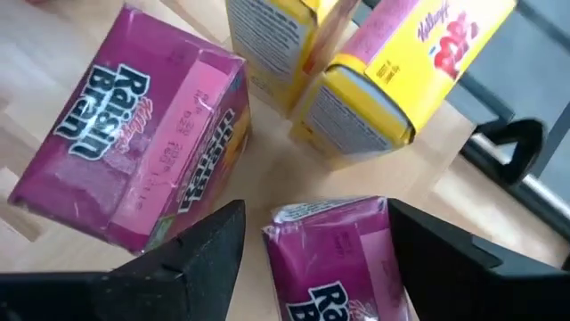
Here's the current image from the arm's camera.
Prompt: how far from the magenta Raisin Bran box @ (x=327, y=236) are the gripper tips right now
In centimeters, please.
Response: Estimated at 2.4 cm.

